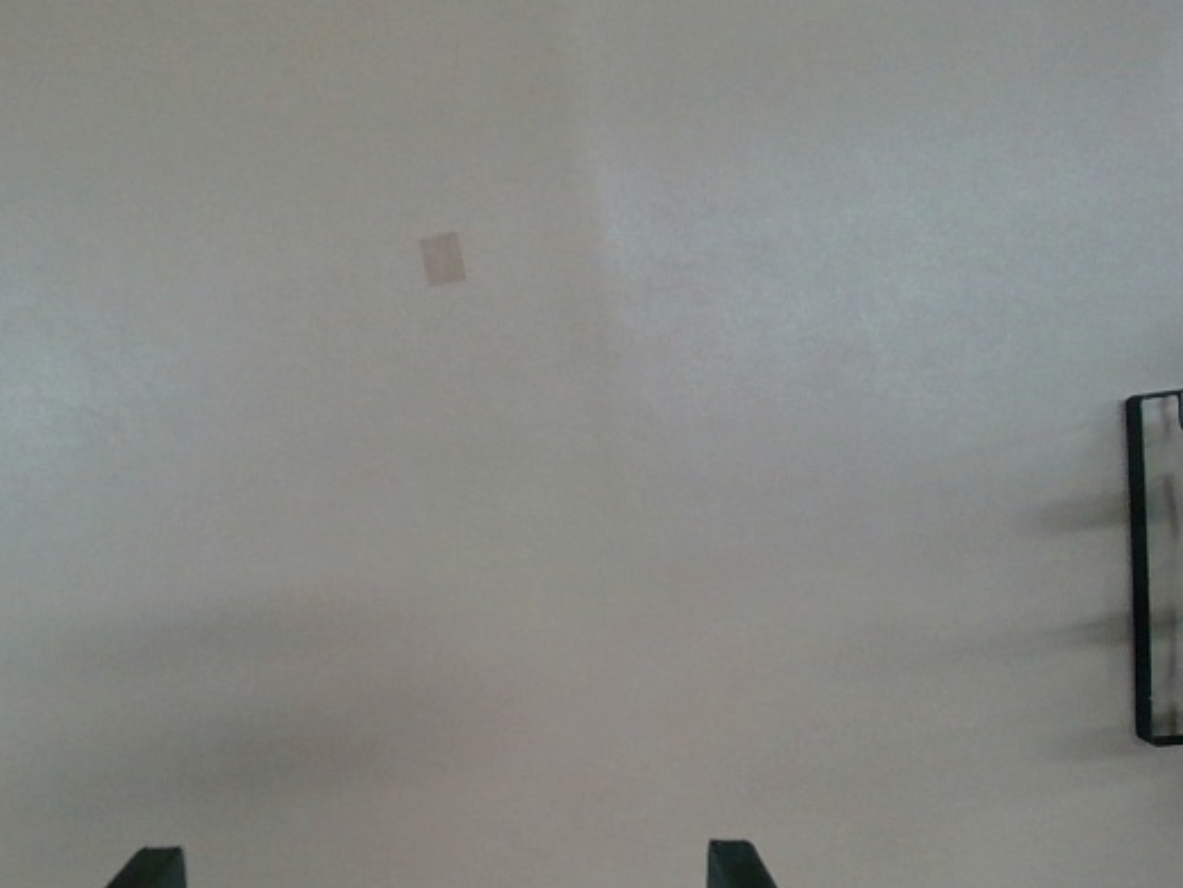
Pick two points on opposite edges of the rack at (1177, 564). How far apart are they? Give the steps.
Actual size ≈ 22.8 cm
Opposite edges: (1175, 391), (1175, 746)
Size in the image = 746 - 391 = 355 px
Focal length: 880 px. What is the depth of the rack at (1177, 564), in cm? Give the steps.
Depth = focal length × actual size / size in the image = 880 × 22.8 / 355 = 56.5 cm
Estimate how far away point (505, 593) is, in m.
0.571
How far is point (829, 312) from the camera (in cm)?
54.7
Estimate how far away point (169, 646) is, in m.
0.581
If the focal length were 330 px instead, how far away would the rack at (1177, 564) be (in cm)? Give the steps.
Depth = focal length × actual size / size in the image = 330 × 22.8 / 355 = 21.2 cm
